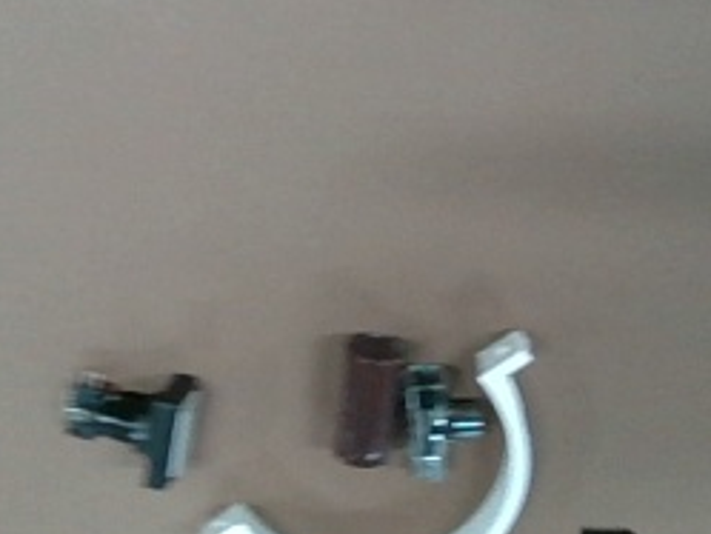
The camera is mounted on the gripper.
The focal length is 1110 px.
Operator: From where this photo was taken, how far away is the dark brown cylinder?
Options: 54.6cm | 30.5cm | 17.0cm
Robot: 54.6cm
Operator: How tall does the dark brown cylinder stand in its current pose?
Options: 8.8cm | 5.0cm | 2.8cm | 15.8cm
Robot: 2.8cm
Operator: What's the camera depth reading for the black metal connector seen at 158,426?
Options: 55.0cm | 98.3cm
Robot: 55.0cm
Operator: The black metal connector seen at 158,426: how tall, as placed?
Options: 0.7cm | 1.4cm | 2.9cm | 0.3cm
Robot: 2.9cm
